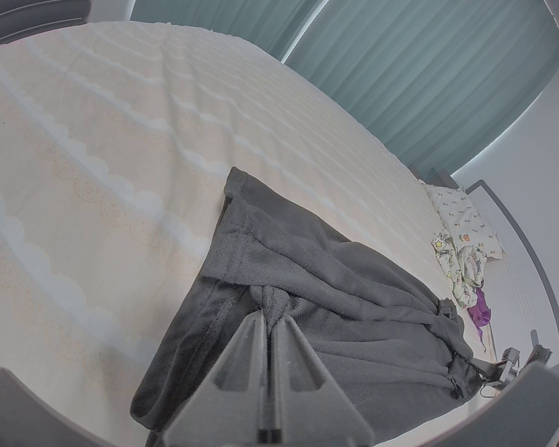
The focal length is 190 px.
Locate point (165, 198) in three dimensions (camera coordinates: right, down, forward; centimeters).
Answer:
(-8.5, -1.9, 13.0)

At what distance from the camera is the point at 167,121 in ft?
0.550

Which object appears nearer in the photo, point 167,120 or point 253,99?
point 167,120

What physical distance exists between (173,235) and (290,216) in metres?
0.098

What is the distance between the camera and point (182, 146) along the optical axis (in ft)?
0.552

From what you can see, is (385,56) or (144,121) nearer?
(144,121)

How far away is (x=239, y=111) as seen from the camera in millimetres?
276

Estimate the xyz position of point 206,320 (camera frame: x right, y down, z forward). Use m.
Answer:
(-0.040, 0.055, 0.097)

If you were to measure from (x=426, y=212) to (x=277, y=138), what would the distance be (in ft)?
2.827

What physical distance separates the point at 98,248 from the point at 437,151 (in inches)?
84.68

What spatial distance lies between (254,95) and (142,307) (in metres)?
0.413

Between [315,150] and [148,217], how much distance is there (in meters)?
0.319

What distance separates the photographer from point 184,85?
0.757ft

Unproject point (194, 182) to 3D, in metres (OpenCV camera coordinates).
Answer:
(-0.073, -0.036, 0.156)

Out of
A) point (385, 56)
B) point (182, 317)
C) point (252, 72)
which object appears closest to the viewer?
point (182, 317)

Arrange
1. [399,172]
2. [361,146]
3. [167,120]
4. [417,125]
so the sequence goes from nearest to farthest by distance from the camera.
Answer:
[167,120]
[361,146]
[399,172]
[417,125]

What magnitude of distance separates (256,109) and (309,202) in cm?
21.1

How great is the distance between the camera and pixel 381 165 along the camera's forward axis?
0.673 metres

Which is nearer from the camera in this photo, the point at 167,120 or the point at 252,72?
the point at 167,120

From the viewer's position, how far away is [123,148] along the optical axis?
127mm

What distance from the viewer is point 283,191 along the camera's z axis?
0.745 ft

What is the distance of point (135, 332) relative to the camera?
7.9 cm

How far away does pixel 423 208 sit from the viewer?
0.781 meters
